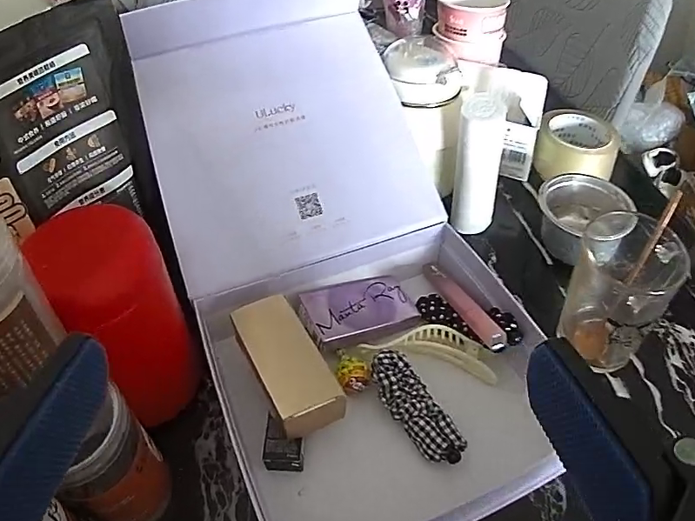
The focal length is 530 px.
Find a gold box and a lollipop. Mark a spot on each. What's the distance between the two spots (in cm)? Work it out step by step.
Gold box: pixel (290, 368), depth ≈ 34.0 cm
Lollipop: pixel (352, 370), depth ≈ 37.2 cm
Difference in the image plane ≈ 4.6 cm
Depth difference = 37.2 - 34.0 = 3.2 cm
Distance = √(difference in the image plane² + depth difference²) = √(4.6² + 3.2²) = 5.6 cm
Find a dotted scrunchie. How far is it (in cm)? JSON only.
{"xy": [437, 313], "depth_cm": 40.9}
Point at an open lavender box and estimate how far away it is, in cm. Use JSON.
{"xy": [455, 477], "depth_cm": 31.8}
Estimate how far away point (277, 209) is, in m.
0.428
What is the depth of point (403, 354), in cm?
37.2
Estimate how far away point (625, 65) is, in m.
0.622
